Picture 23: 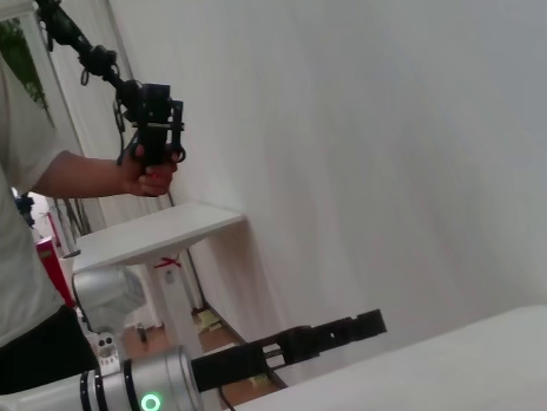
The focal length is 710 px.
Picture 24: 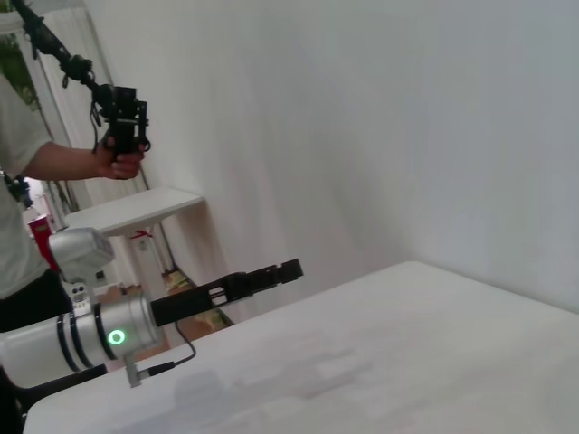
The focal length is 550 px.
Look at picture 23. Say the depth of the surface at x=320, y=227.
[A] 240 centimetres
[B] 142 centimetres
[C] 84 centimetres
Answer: B
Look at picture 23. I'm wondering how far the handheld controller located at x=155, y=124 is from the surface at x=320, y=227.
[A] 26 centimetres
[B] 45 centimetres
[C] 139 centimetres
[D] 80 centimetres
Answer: B
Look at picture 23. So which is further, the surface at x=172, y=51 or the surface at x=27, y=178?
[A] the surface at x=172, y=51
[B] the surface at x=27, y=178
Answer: A
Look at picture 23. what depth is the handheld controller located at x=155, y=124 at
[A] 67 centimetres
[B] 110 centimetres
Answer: B
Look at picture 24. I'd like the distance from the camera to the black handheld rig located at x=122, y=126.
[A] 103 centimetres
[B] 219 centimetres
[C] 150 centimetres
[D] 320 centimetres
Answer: A
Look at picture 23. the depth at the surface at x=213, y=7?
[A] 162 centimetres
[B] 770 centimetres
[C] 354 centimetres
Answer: A
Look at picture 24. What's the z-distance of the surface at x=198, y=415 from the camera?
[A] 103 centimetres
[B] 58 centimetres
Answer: B
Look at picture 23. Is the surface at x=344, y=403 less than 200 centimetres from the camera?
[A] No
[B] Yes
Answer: B
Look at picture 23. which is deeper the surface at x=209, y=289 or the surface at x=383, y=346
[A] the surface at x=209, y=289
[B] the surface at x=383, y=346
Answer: A
